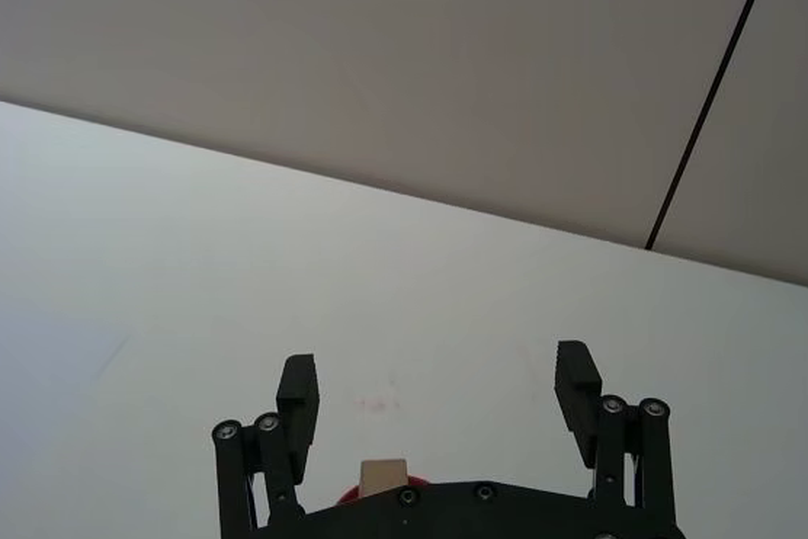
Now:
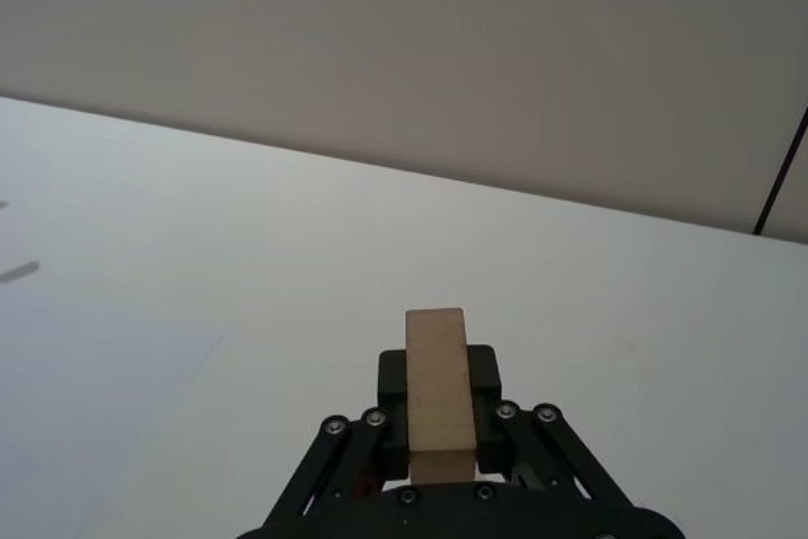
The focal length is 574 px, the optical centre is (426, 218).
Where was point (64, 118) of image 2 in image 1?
out of view
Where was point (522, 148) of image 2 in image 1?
[437, 161]
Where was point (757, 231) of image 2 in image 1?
[649, 247]
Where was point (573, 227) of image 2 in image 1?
[481, 238]
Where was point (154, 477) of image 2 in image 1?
[49, 481]
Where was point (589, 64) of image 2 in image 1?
[499, 86]
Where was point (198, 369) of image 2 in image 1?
[101, 373]
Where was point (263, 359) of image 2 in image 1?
[169, 363]
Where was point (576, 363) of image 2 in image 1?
[472, 369]
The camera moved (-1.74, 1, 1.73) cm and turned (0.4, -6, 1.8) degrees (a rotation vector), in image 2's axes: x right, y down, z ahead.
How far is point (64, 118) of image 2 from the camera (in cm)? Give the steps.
Match in image 1: out of view, so can't triangulate
Depth ≈ 49.8 cm
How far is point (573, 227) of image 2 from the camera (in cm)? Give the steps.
Match in image 1: (481, 238)
Lens distortion: small
Corrected for the turn = (481, 238) rotated by (-0.4, 6, -1.8) degrees = (543, 240)
Disparity in x = 543 - 573 = -30 px
Pixels from centre = 543 - 426 = 117 px
Depth = (focal length × move right - pixels from centre × move ahead) / disparity = (574 × (-1.74) - 117 × 1.73) / (-30) = (-998.76 - 202.41) / (-30) = -1201.17 / (-30) = 40.0 cm
